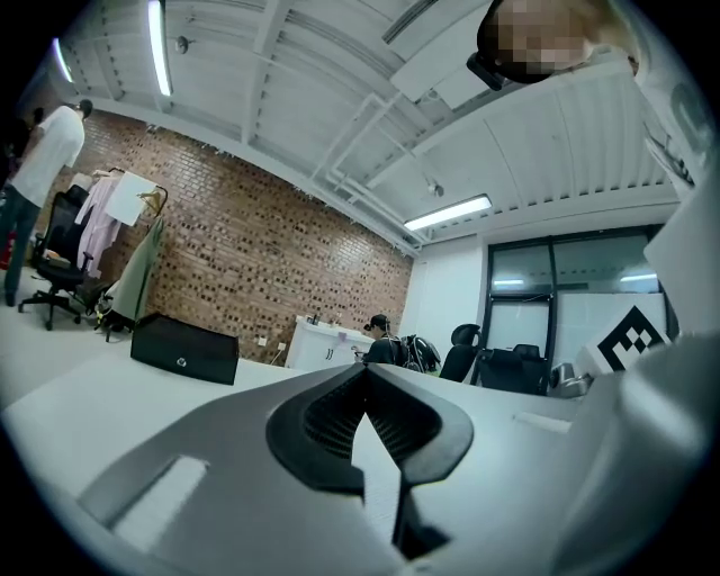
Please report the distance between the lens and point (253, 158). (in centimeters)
172.0 centimeters
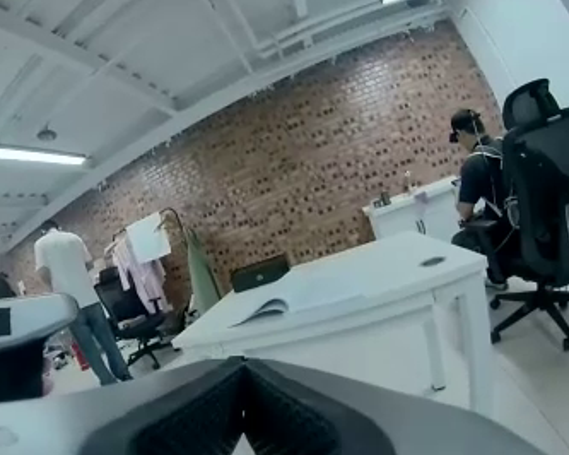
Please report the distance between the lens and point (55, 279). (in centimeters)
165.3 centimeters
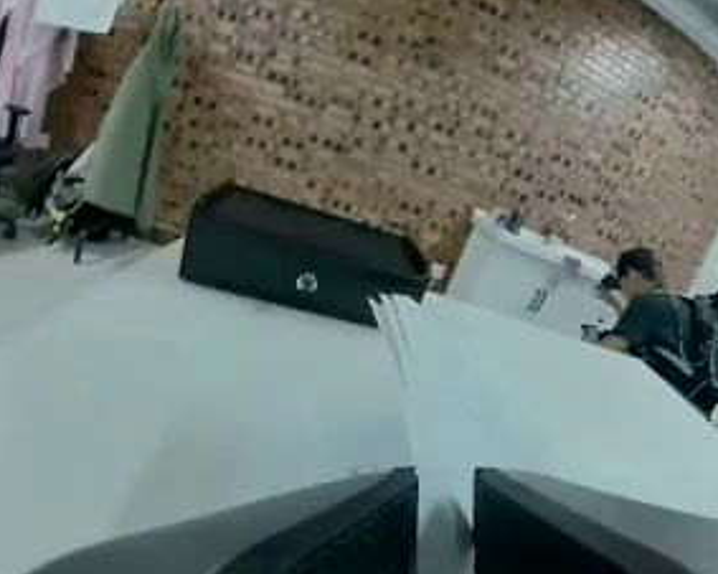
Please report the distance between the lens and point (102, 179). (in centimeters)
162.5 centimeters
